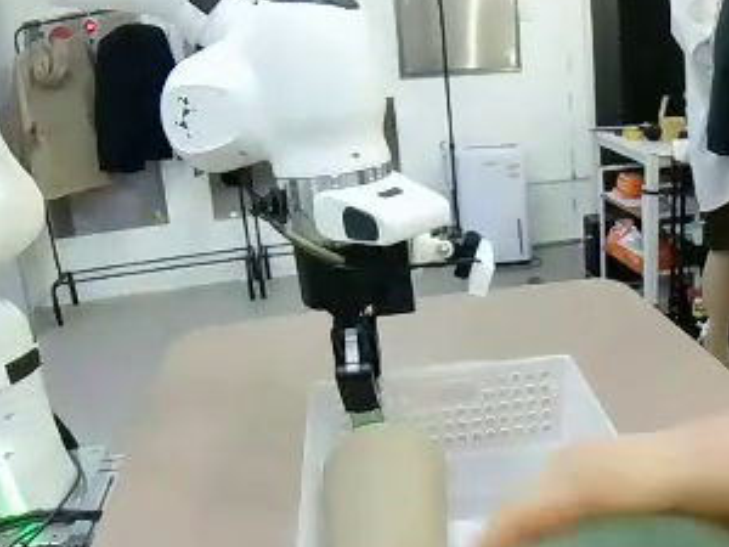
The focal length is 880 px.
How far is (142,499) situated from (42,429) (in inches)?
12.30

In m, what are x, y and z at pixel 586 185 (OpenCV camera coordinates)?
(1.089, -0.446, 4.275)

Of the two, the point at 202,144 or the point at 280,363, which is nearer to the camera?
the point at 202,144

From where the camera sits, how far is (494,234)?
4.06m

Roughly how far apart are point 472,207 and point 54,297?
6.518ft

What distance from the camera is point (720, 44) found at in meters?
1.85

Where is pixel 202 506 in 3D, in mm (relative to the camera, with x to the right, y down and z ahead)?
(-131, 184, 683)

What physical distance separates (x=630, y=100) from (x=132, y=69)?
2.38 metres

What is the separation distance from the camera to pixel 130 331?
366.8 centimetres

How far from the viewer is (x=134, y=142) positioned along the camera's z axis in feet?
12.72

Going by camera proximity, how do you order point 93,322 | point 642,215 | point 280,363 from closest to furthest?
point 280,363 → point 642,215 → point 93,322

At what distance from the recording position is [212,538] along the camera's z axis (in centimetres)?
63.4

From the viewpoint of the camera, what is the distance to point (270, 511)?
2.181 ft

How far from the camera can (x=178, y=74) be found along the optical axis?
63.3 cm

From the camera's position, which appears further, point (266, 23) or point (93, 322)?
point (93, 322)

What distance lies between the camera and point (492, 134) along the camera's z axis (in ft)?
13.67

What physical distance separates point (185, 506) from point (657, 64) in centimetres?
405.4

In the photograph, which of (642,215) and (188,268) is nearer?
(642,215)

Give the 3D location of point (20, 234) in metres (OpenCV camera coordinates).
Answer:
(-0.383, -0.050, 0.939)

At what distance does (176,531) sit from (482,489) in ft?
0.78

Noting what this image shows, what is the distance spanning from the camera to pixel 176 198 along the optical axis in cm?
406.2

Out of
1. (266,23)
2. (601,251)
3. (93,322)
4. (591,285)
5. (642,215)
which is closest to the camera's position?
(266,23)

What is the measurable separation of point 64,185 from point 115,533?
338.5 centimetres
